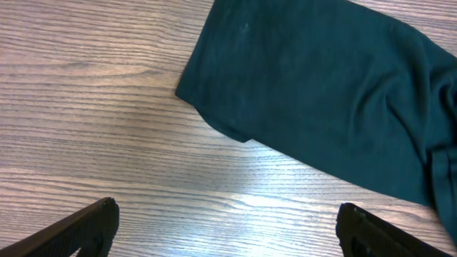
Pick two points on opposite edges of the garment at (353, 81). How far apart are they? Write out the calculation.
Real size ≈ 17.9 cm
Endpoints: (314, 166), (384, 16)
Size in pixels = √((384 − 314)² + (166 − 16)²) = 166 px
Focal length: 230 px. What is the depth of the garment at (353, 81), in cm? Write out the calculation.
Depth = focal length × real size ÷ size in pixels = 230 × 17.9 ÷ 166 = 24.8 cm
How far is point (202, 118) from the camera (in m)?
0.248
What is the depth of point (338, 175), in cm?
25.7
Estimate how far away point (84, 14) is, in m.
0.236
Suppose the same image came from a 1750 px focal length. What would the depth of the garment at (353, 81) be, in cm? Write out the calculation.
Depth = focal length × real size ÷ size in pixels = 1750 × 17.9 ÷ 166 = 188.7 cm
